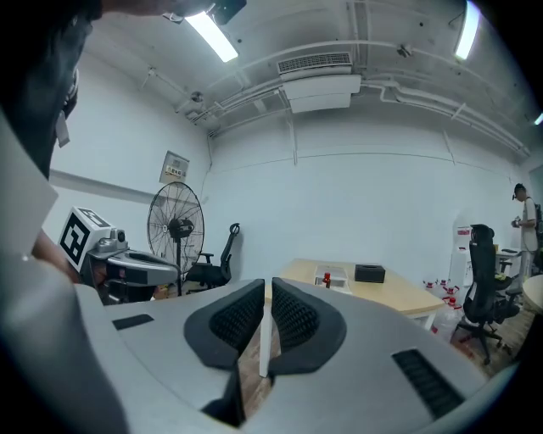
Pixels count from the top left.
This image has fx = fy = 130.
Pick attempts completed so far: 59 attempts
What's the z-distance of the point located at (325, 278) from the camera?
about 0.61 metres
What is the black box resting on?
The black box is on the light wooden table.
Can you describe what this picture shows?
It is a wide-angle view from a gripper in a white-walled room, with a light wooden table, a large standing fan, black office chairs and a person over on the right.
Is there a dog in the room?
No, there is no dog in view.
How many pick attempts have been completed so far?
So far, 59 attempts have been completed.
